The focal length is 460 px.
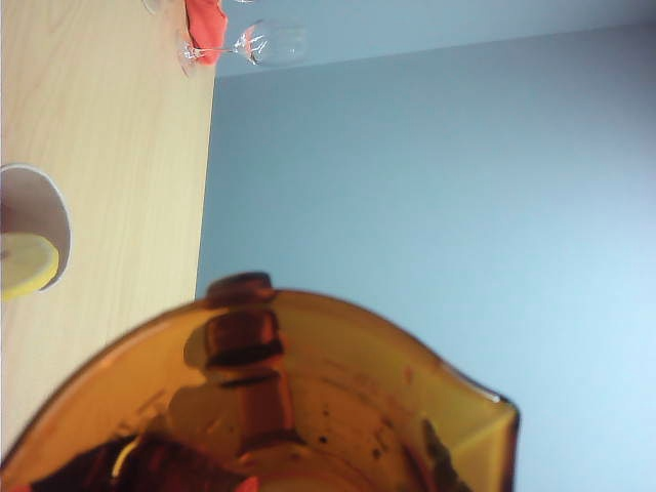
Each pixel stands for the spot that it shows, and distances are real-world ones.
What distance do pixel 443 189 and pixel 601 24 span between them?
1255 mm

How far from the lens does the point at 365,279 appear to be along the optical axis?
189.1 cm

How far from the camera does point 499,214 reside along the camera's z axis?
1971mm

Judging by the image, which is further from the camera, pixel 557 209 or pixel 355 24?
pixel 355 24

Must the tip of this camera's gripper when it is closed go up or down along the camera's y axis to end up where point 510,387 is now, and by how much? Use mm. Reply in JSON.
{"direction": "down", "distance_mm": 470}

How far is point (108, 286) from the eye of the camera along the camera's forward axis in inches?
19.88

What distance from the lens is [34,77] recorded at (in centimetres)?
41.9

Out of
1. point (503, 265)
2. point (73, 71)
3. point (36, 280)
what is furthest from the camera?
point (503, 265)

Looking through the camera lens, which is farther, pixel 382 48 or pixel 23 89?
pixel 382 48

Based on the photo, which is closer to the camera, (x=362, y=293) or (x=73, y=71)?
(x=73, y=71)

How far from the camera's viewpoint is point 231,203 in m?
2.141

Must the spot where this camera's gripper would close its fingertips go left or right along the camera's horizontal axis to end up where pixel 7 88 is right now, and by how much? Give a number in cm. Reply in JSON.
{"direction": "left", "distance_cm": 26.2}

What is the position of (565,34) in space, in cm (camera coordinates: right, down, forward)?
(118.0, -107.3, 238.8)

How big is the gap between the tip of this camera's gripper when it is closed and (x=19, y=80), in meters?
0.439

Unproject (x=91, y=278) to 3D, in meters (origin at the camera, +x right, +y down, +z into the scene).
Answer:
(-0.248, 0.035, 0.479)

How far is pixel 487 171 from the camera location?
81.75 inches

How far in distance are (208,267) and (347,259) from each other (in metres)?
0.600

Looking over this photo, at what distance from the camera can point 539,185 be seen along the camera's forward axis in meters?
2.013

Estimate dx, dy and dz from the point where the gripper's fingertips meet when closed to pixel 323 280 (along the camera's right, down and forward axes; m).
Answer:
(-0.034, 0.110, 1.811)

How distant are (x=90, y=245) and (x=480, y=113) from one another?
208.5cm

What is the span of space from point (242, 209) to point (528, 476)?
151.5 cm

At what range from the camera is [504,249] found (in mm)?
1895

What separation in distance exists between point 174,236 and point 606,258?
5.684ft

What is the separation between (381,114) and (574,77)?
93.9 cm

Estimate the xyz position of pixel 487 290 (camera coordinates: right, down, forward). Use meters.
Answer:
(0.600, 0.180, 1.825)

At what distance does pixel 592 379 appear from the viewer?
163.9 cm

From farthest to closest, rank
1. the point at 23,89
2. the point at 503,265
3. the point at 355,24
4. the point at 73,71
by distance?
the point at 355,24, the point at 503,265, the point at 73,71, the point at 23,89
